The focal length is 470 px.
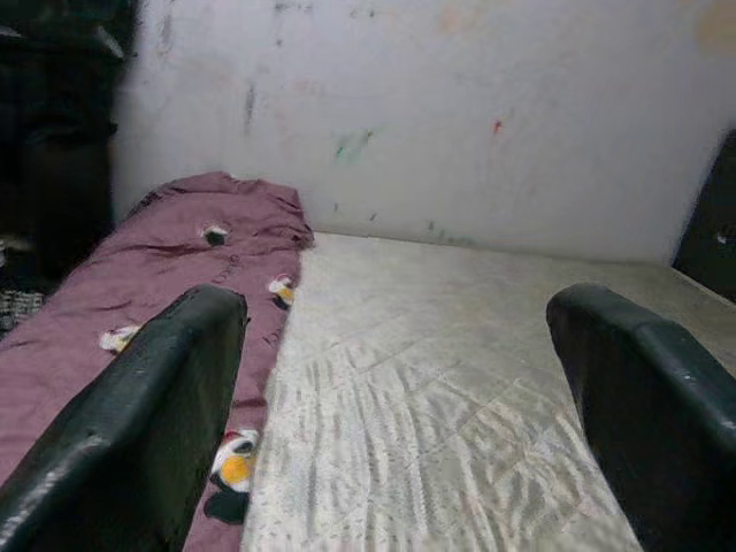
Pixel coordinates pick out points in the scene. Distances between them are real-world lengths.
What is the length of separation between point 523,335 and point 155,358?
39.88 inches

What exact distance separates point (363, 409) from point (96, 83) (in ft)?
3.074

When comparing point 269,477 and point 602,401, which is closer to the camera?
point 602,401

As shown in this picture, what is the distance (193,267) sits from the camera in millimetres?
1029

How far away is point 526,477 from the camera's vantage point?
63.9 cm

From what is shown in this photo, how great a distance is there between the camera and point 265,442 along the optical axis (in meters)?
0.641

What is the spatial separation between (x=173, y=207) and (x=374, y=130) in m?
0.595

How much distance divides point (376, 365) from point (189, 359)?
2.558 feet

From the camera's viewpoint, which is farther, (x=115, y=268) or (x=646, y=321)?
(x=115, y=268)

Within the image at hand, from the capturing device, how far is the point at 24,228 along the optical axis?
105.6 centimetres

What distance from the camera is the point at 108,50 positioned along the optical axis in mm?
1125

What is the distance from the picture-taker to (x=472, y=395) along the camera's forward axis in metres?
0.788

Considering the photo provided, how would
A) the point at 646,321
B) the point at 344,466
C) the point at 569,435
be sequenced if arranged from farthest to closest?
the point at 569,435 > the point at 344,466 > the point at 646,321

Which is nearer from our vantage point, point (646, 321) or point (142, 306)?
point (646, 321)

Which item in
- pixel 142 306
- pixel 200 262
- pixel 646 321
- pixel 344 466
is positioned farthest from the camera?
pixel 200 262

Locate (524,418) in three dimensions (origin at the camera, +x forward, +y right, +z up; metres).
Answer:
(0.753, 0.253, -0.235)

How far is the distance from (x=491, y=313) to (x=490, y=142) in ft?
1.893

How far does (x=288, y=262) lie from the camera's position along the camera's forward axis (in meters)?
1.123

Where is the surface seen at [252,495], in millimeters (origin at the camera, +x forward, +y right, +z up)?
(561, -139, -268)

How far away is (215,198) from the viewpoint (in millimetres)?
1265

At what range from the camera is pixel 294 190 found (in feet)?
4.524

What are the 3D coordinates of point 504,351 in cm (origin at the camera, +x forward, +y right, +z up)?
(92.9, 27.0, -15.8)

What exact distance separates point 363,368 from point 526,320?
449 mm
